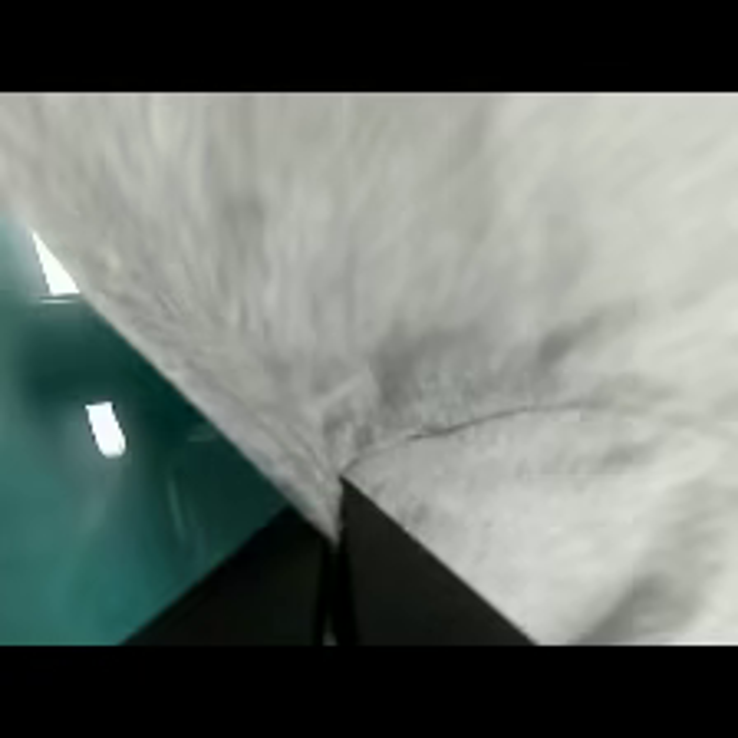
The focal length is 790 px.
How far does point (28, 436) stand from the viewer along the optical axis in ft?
0.564
